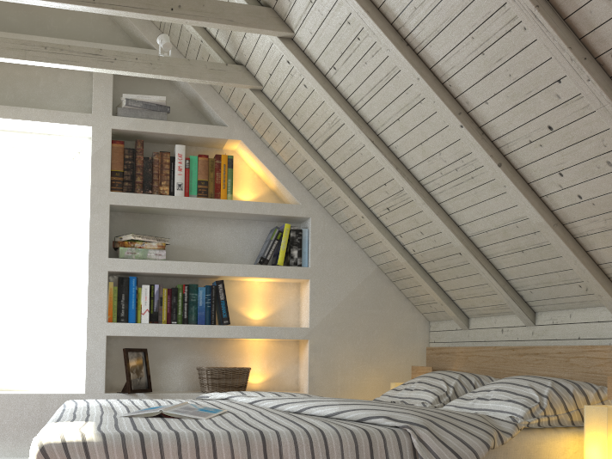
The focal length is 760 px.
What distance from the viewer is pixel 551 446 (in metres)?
2.26

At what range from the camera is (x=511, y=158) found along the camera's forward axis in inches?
98.1

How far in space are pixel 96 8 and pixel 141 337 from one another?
1.77m

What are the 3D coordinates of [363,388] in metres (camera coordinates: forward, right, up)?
(4.01, 0.31, -0.86)

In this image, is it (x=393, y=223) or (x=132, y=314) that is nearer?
(x=393, y=223)

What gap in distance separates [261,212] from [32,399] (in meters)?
1.47

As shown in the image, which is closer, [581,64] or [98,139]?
[581,64]

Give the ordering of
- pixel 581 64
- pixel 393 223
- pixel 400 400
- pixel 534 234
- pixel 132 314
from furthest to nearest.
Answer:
pixel 132 314, pixel 393 223, pixel 400 400, pixel 534 234, pixel 581 64

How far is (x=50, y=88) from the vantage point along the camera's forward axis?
4.04 meters

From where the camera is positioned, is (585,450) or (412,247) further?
(412,247)

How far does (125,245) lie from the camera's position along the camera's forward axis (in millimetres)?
3833

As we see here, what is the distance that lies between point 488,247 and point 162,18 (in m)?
1.52

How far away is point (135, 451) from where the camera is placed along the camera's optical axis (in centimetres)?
190

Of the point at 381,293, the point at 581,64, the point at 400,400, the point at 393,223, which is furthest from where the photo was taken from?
the point at 381,293

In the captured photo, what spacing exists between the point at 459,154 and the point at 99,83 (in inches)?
79.8

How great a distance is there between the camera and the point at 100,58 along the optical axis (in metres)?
3.39

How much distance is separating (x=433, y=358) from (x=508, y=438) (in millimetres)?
1679

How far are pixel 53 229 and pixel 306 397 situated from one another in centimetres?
204

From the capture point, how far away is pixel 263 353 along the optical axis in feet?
13.5

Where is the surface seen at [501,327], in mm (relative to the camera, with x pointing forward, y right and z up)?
(3385, 886, -445)

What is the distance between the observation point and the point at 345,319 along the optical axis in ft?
13.3

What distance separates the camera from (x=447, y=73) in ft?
7.97

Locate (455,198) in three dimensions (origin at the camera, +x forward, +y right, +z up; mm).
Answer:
(2952, 577, 118)
